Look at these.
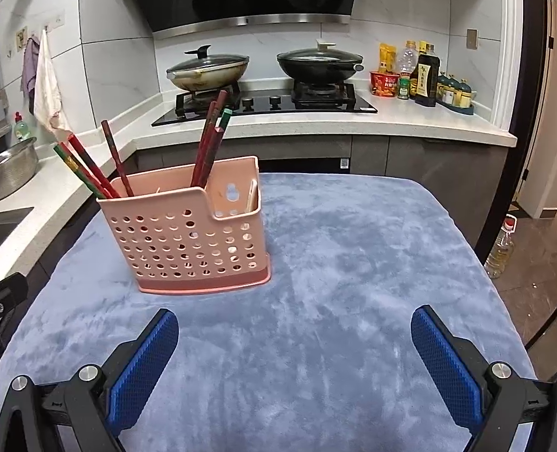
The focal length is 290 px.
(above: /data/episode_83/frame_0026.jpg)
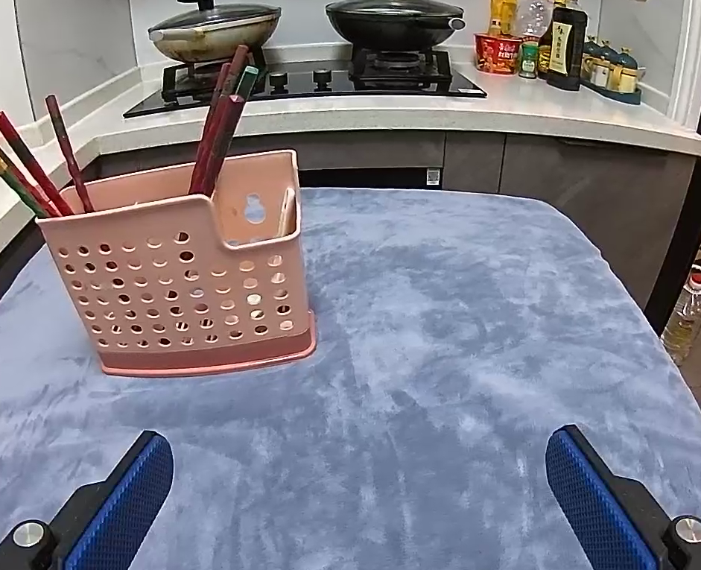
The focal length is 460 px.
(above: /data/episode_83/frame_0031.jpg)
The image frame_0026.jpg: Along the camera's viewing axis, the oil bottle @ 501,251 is 115.8 centimeters out.
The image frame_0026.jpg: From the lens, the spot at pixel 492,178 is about 86.6 centimeters away.
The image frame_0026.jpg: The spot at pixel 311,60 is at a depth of 85.8 centimeters.
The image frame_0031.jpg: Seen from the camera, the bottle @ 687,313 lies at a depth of 119.7 centimeters.
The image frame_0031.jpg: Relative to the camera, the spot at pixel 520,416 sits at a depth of 28.9 centimeters.
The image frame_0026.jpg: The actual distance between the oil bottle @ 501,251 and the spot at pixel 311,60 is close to 128.8 centimeters.
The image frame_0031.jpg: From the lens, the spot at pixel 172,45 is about 87.4 centimeters away.
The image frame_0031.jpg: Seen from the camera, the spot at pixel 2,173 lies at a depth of 23.9 centimeters.
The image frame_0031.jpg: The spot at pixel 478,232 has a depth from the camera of 49.4 centimeters.
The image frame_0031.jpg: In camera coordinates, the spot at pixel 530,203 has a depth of 57.5 centimeters.
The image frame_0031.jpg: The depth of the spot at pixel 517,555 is 21.3 centimeters.
